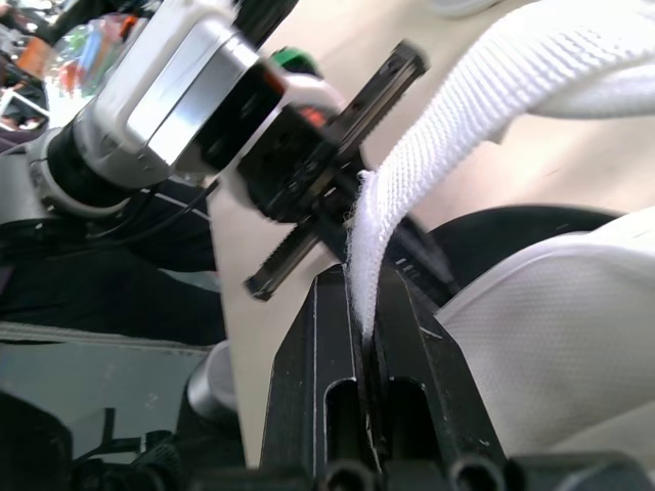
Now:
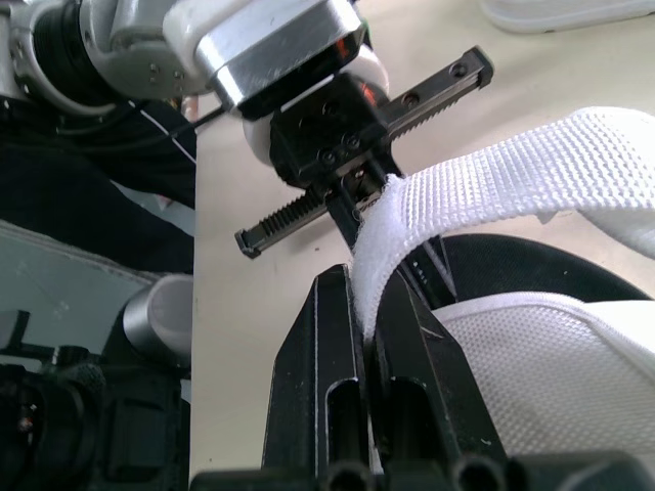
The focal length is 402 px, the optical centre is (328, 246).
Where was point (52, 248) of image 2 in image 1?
[124, 344]
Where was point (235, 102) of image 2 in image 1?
[170, 159]
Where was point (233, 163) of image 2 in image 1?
[243, 219]
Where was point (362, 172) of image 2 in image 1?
[334, 189]
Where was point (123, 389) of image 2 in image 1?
[197, 461]
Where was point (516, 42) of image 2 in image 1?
[466, 24]
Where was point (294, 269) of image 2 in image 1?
hidden
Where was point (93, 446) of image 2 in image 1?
out of view
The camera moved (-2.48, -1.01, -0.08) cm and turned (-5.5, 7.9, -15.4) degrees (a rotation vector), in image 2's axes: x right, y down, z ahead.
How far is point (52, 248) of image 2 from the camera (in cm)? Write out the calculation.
Match in image 1: (124, 344)
Lens distortion: small
Without the rotation = (124, 344) rotated by (5.5, -7.9, 15.4) degrees = (37, 242)
Parallax in x = 37 - 52 = -15 px
Pixels from centre = 37 - 328 = -291 px
Depth = (focal length × move right - pixels from centre × move ahead) / parallax = (402 × (-2.48) - (-291) × (-0.08)) / (-15) = (-996.96 - 23.28) / (-15) = -1020.24 / (-15) = 68.0 cm
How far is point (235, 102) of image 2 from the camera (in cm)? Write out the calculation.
Match in image 1: (170, 159)
Lens distortion: small
Without the rotation = (170, 159) rotated by (5.5, -7.9, 15.4) degrees = (134, 60)
Parallax in x = 134 - 235 = -101 px
Pixels from centre = 134 - 328 = -194 px
Depth = (focal length × move right - pixels from centre × move ahead) / parallax = (402 × (-2.48) - (-194) × (-0.08)) / (-101) = (-996.96 - 15.52) / (-101) = -1012.48 / (-101) = 10.0 cm
